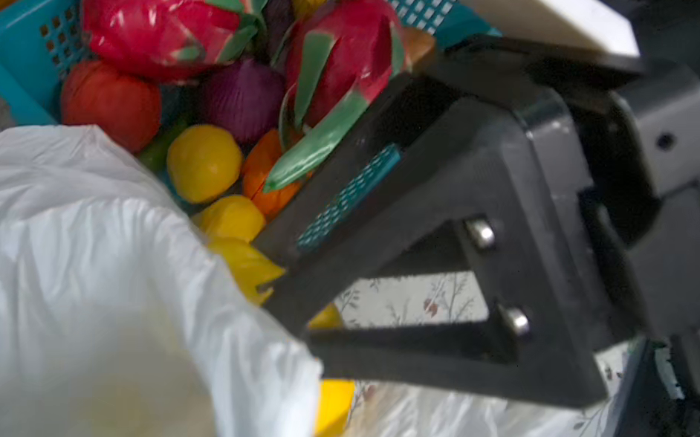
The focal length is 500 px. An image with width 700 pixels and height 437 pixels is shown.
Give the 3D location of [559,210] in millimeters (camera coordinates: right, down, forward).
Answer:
(40, -3, 110)

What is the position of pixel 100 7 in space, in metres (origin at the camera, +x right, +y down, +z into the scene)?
(-0.153, -0.120, 0.272)

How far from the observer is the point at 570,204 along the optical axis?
110 mm

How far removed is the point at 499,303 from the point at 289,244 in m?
0.071

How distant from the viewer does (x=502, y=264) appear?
0.380 feet

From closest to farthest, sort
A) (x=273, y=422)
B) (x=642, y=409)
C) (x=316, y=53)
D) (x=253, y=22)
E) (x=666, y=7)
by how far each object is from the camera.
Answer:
(x=273, y=422)
(x=666, y=7)
(x=316, y=53)
(x=253, y=22)
(x=642, y=409)

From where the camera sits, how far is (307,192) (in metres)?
0.165

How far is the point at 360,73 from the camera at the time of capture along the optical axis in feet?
1.117

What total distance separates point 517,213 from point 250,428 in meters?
0.064

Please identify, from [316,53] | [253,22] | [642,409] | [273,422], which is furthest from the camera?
[642,409]

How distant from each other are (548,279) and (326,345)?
5.3 cm

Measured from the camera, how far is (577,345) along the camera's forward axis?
12.2 centimetres

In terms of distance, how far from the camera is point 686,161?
99mm

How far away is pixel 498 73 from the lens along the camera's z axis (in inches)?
4.99

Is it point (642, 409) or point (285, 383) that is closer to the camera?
point (285, 383)

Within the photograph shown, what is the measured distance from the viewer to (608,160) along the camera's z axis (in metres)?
0.109

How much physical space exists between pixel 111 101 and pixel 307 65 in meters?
0.138

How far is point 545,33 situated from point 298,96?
23.4cm

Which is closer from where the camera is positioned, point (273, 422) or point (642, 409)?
point (273, 422)

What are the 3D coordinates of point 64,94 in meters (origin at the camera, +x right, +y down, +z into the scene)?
(-0.201, -0.080, 0.315)

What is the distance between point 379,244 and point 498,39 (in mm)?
71

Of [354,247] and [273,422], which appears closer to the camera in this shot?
[273,422]

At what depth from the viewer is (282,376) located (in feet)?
0.297
